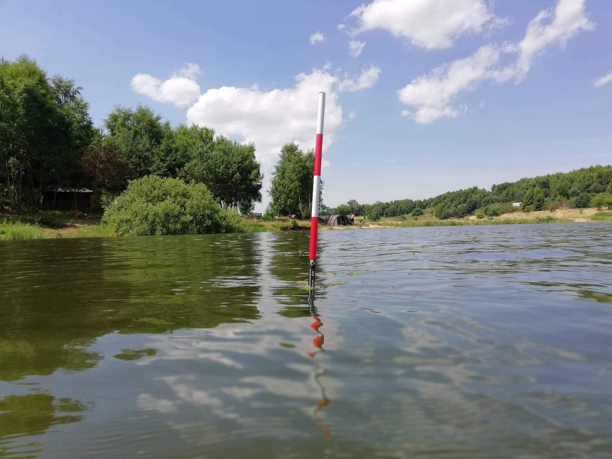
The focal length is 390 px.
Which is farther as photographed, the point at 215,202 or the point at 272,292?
the point at 215,202

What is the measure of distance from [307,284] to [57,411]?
4.56 meters

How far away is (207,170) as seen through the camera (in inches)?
2307

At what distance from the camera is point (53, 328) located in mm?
3840

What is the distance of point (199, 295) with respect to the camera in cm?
553

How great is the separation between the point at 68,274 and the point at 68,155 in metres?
45.4

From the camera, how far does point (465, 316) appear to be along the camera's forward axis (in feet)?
13.3

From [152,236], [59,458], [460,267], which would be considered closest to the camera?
[59,458]

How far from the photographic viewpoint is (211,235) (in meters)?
32.5

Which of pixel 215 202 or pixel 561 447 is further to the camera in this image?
pixel 215 202

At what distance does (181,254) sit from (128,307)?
8.57m

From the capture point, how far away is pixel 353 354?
9.57 feet

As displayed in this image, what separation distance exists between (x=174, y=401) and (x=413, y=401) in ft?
4.48

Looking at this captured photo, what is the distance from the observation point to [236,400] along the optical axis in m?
2.23

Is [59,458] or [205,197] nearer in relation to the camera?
[59,458]

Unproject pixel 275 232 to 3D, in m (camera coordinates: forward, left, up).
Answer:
(43.53, 3.44, -0.34)

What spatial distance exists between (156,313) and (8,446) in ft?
8.79

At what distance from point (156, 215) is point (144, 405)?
33.1 metres

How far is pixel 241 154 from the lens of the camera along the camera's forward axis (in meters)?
63.2

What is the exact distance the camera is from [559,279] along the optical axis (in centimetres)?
641

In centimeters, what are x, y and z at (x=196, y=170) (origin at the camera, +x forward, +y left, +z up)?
(5756, 1636, 888)

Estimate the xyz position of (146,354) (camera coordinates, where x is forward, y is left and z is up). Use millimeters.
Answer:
(3037, 1260, -986)

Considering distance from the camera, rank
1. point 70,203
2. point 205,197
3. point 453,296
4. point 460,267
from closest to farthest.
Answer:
1. point 453,296
2. point 460,267
3. point 205,197
4. point 70,203
